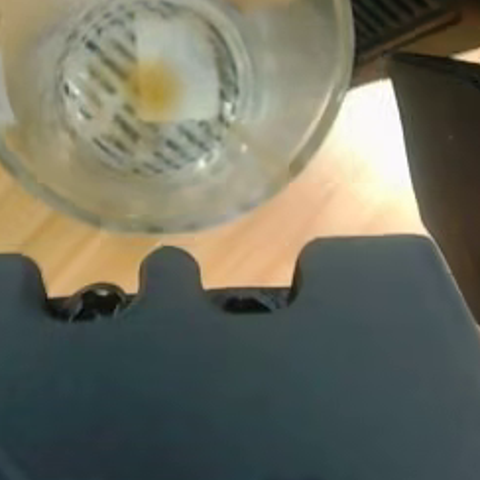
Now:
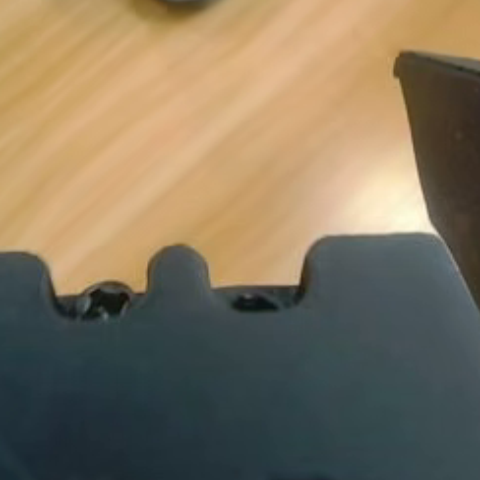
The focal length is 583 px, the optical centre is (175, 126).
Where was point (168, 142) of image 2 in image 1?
hidden
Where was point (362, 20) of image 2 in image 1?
out of view
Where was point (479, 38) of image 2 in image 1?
out of view
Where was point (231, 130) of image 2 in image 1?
hidden
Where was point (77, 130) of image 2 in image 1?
hidden
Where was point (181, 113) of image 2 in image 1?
hidden
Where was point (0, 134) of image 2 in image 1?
out of view
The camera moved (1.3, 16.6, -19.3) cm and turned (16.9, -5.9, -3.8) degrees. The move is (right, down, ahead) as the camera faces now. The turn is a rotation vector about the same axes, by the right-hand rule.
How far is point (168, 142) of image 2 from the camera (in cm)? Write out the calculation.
Same point in image 1: hidden, so can't triangulate
Depth ≈ 35.9 cm
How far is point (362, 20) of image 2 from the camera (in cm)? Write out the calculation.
Same point in image 1: out of view, so can't triangulate
Depth ≈ 38.1 cm
